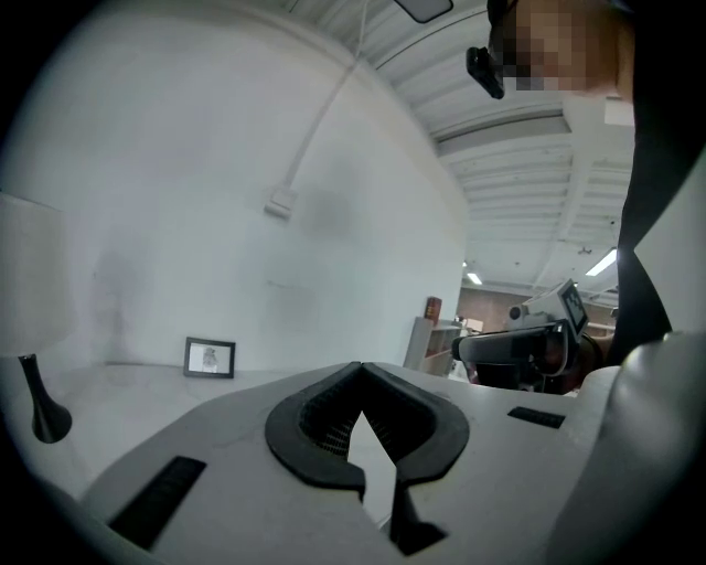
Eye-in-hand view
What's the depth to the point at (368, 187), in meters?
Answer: 0.735 meters.
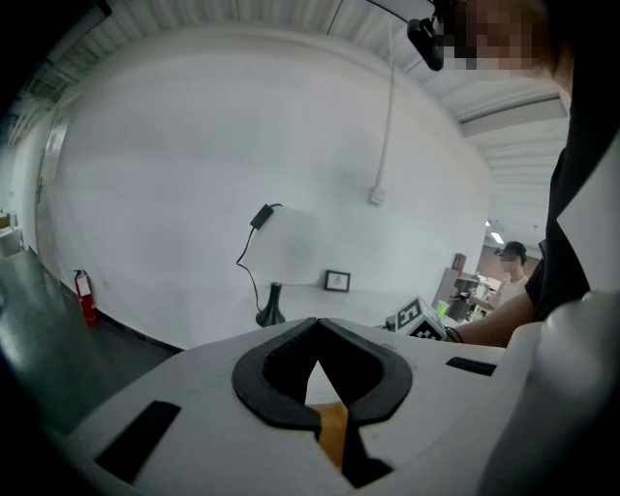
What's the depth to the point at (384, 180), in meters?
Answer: 0.788 meters.
